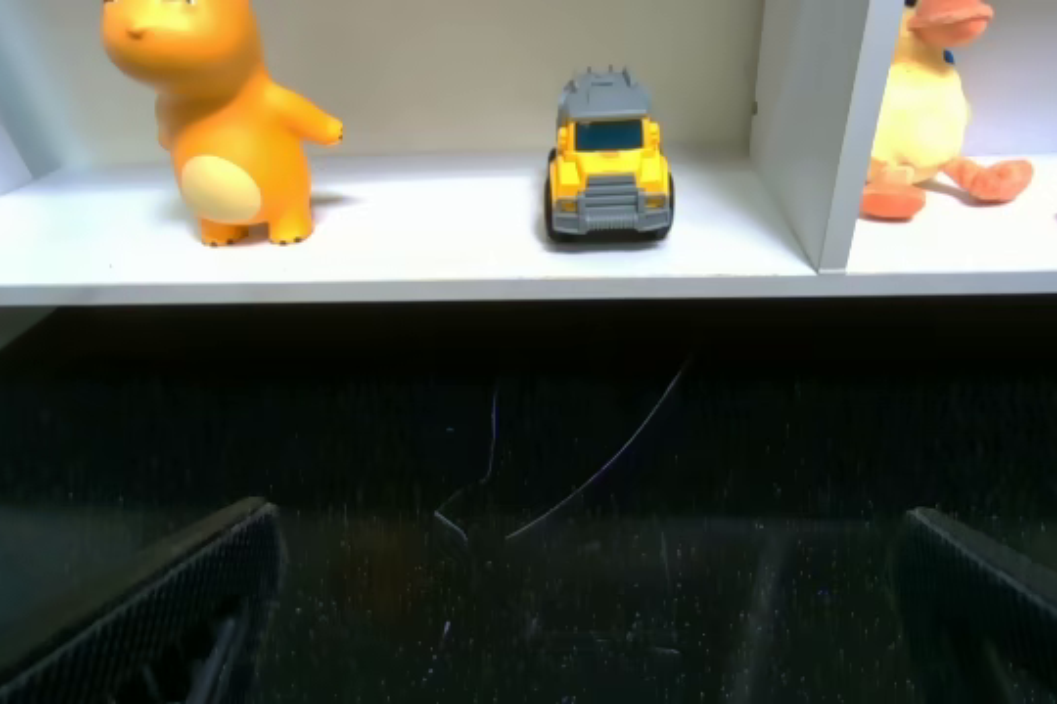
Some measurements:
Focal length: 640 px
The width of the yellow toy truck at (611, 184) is 5.3 centimetres.
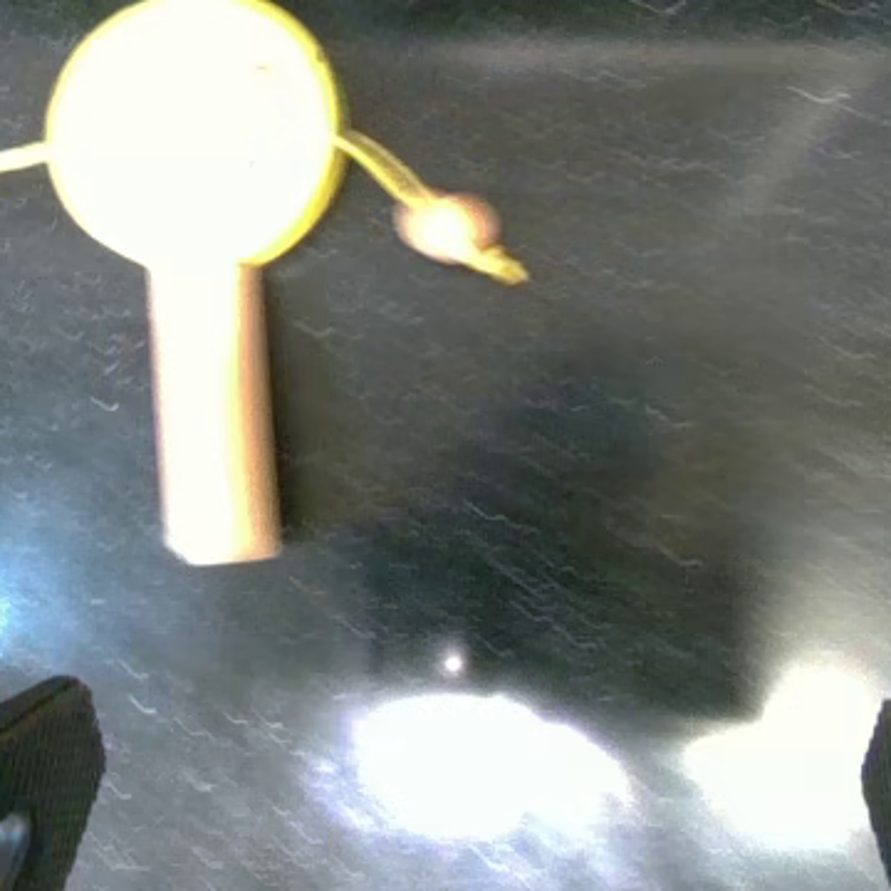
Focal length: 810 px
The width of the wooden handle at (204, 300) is 2.1 centimetres.
